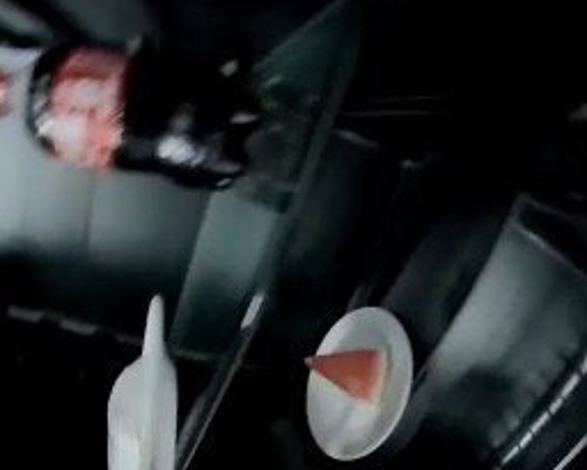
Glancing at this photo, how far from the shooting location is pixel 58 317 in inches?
12.31

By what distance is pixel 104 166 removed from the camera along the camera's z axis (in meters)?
0.156

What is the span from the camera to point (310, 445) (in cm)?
33.2

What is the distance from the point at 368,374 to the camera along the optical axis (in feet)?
1.008

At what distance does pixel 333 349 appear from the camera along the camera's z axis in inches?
15.02

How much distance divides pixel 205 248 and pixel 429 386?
0.742 feet

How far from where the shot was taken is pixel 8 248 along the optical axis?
0.278 meters

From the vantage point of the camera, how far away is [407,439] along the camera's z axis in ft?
0.942

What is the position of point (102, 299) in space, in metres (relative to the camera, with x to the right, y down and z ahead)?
(-0.197, 0.063, 0.323)

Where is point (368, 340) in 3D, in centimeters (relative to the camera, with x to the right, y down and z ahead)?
(7.6, 9.9, 34.7)

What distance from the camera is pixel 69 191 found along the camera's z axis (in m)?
0.287

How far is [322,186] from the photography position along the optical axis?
14.05 inches

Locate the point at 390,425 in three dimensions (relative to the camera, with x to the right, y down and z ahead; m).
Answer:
(0.091, 0.150, 0.277)

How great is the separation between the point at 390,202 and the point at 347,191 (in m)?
0.049

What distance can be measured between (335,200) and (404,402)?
7.56 inches

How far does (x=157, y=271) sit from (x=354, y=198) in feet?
0.685

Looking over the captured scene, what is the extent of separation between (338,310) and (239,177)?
25.9 centimetres

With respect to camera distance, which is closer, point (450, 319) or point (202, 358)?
point (450, 319)

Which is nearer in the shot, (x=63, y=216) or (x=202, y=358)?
(x=63, y=216)

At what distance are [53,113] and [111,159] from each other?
1.36 inches
